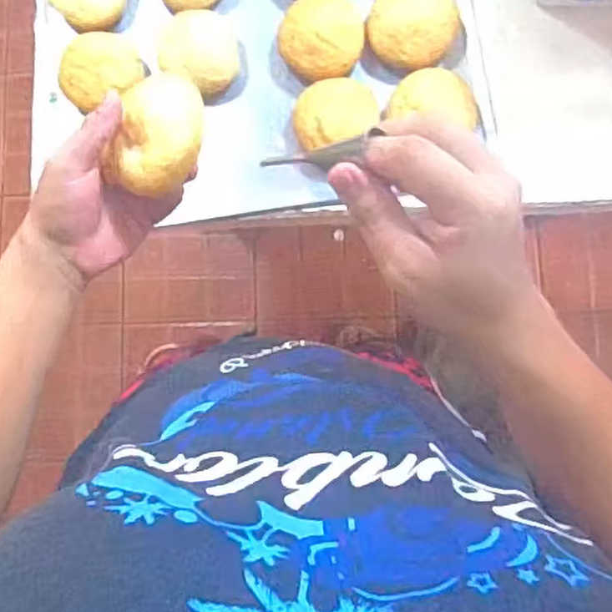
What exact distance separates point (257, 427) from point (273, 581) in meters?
0.126

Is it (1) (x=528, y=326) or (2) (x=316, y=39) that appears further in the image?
(2) (x=316, y=39)

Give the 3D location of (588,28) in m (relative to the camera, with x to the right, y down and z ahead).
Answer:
(0.280, -0.279, 0.666)

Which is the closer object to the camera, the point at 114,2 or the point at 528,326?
the point at 528,326

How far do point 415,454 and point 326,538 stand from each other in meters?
0.078

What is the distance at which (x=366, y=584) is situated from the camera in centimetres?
25.8

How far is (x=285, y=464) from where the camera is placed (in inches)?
13.26

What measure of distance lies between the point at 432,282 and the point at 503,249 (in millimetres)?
38

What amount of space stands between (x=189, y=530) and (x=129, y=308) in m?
1.259

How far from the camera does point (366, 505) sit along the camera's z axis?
0.307 meters

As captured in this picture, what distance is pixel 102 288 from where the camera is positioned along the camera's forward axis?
1449 millimetres

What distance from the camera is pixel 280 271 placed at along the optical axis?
1429mm

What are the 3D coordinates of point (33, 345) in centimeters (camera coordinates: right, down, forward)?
(-19.1, 2.6, 45.4)

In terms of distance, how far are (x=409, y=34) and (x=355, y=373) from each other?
1.191 ft

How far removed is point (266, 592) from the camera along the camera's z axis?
0.795 ft

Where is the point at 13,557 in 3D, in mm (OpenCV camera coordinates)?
(-104, 87, 236)

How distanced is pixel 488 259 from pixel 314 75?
0.387 meters

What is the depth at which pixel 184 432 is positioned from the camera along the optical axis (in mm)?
366

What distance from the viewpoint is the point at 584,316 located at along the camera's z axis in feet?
4.612

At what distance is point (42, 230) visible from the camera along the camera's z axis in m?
0.443
